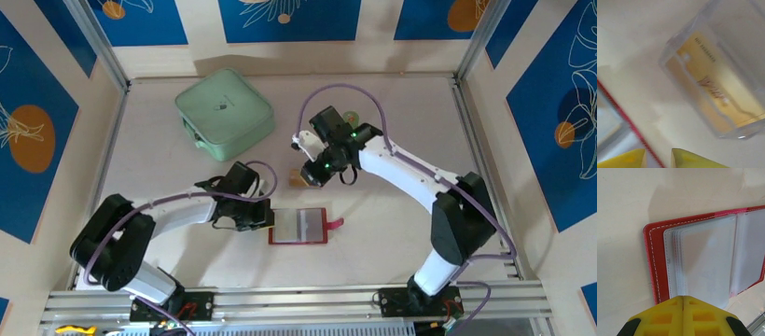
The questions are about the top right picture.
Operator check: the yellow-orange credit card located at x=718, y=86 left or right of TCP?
right
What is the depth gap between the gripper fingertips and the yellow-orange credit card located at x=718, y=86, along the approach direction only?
8.4 cm
